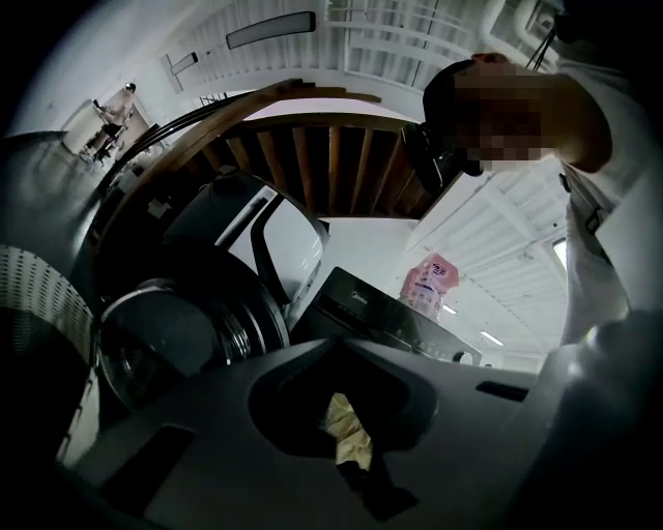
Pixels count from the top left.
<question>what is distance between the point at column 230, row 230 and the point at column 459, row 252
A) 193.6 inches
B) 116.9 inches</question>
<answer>B</answer>
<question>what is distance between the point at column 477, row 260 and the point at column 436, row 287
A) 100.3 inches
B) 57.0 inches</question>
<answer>A</answer>
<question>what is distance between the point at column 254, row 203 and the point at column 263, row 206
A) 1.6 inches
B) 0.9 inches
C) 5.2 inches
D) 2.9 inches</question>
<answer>A</answer>
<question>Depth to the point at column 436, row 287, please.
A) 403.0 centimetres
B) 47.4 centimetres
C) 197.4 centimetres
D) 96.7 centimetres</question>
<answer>B</answer>
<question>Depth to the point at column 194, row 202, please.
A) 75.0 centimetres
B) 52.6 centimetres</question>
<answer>B</answer>
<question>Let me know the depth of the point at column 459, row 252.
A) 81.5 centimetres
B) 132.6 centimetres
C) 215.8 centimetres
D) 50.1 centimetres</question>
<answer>C</answer>
